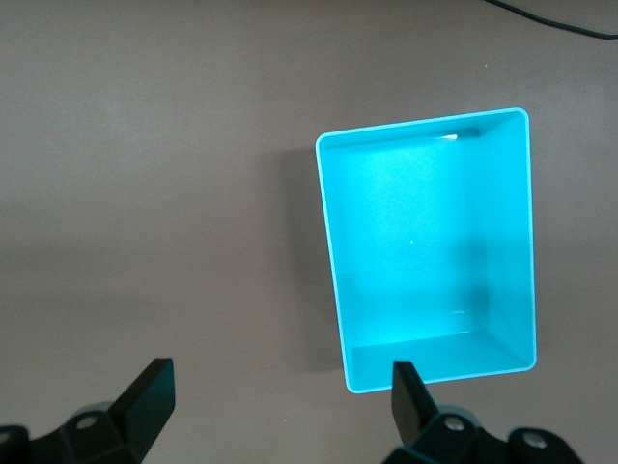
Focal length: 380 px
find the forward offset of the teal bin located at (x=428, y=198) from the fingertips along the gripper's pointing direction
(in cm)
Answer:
36.3 centimeters
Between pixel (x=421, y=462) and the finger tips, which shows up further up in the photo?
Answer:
the finger tips
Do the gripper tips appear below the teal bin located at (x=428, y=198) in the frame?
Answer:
yes
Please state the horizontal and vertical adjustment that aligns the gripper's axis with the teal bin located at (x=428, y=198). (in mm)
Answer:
right by 176 millimeters, then up by 66 millimeters
